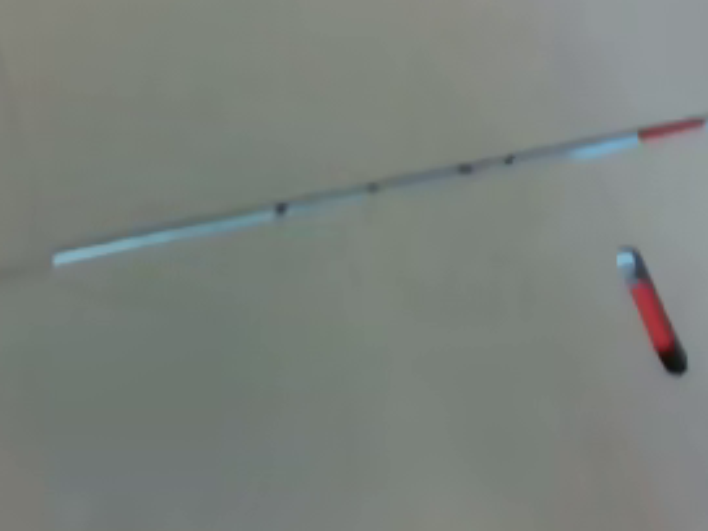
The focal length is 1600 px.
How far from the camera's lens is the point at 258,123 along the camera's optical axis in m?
0.32

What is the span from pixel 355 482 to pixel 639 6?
126 mm

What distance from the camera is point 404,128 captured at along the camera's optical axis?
32.2cm

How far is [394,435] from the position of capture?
0.958 ft

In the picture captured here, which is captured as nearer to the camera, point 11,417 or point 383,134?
point 11,417

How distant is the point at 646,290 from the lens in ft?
1.03

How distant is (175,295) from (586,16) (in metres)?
0.11

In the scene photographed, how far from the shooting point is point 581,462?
29.6 cm

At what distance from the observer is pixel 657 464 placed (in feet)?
0.98

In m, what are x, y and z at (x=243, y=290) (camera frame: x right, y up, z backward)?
(-0.021, -0.005, -0.300)

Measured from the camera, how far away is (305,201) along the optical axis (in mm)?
311

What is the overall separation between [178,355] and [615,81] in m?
0.11

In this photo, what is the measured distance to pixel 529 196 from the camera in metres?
0.32

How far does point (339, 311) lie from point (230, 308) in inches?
0.81

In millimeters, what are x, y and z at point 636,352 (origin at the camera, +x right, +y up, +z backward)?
(53, -17, -309)

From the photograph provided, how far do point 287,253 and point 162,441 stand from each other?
45 mm

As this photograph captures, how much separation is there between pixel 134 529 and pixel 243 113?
8.8cm

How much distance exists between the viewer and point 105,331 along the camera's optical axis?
291 millimetres

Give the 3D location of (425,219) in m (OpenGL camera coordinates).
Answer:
(0.014, 0.009, -0.314)
